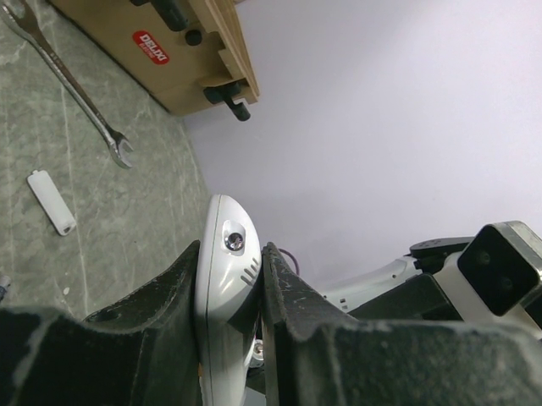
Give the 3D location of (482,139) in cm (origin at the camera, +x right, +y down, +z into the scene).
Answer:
(44.2, -13.2, 78.8)

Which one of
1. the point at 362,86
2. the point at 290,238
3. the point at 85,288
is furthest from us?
the point at 290,238

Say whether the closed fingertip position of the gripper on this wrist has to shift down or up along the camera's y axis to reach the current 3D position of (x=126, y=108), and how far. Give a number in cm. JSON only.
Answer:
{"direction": "up", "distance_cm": 15.9}

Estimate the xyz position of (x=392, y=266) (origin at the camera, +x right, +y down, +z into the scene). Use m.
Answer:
(0.189, 0.098, 0.580)

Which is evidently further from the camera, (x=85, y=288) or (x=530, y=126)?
(x=530, y=126)

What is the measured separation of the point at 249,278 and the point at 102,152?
38.9 cm

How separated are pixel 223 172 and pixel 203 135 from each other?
94 millimetres

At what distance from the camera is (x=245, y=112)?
61.4 centimetres

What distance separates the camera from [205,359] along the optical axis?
108 mm

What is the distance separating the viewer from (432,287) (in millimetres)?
218

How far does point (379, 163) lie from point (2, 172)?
0.69 m

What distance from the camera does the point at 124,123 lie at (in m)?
0.52

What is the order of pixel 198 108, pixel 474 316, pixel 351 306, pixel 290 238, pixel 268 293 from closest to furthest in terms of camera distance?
pixel 268 293 < pixel 474 316 < pixel 351 306 < pixel 198 108 < pixel 290 238

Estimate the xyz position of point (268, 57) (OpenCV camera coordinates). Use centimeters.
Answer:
(-0.7, -31.4, 78.6)

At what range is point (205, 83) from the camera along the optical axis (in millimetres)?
605

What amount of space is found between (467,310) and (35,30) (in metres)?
0.45

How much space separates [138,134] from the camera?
1.788ft

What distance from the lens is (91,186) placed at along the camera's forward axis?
0.39 metres

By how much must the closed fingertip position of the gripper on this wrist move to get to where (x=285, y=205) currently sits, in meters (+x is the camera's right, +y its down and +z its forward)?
(0.046, -0.014, 0.674)

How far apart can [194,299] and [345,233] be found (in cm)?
74.2

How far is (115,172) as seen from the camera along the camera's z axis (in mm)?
447

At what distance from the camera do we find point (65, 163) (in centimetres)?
35.9

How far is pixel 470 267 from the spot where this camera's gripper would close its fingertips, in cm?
15.8

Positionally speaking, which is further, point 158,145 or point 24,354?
point 158,145

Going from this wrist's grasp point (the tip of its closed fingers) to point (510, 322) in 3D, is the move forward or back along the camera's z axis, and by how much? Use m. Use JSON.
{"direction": "forward", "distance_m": 0.062}

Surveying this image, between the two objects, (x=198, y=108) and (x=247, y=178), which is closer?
(x=198, y=108)

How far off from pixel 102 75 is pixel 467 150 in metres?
0.71
